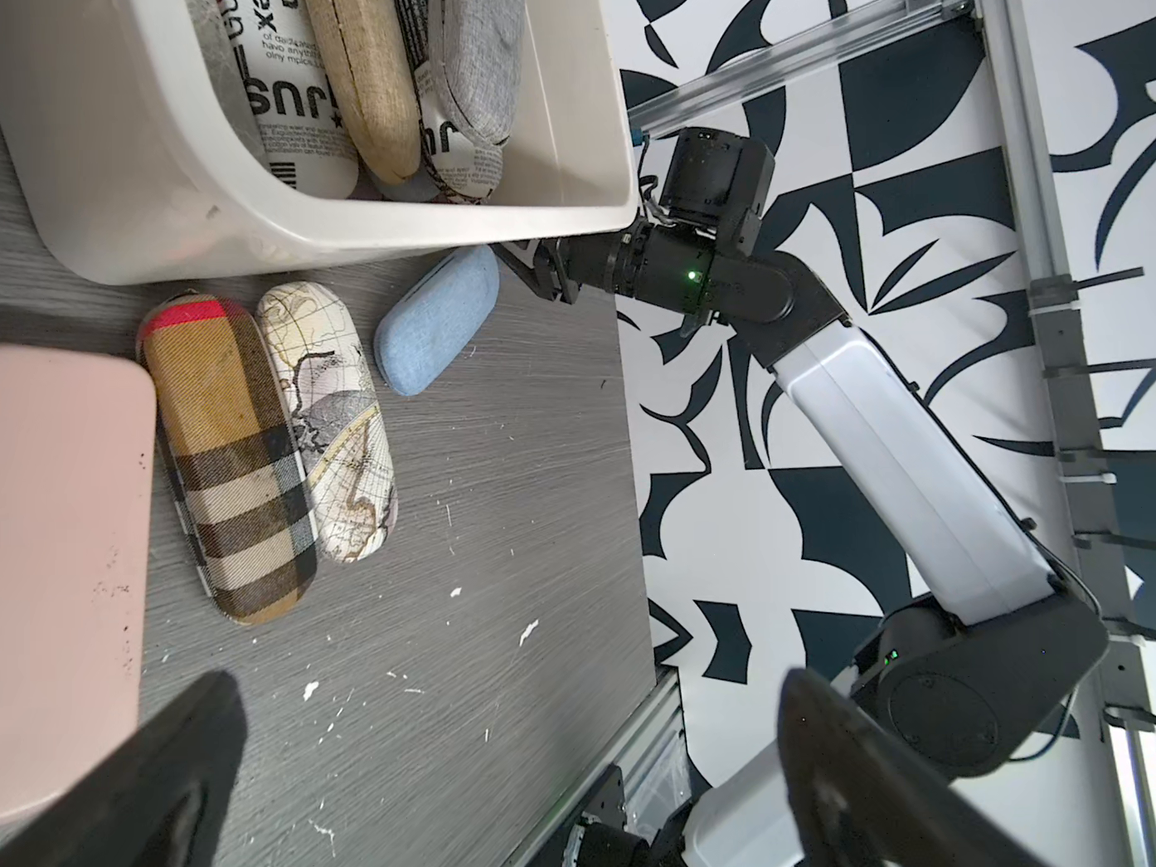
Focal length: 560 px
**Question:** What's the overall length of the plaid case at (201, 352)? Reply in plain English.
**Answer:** 157 millimetres or so.

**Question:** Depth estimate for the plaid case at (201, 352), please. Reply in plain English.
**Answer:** Maybe 260 millimetres.

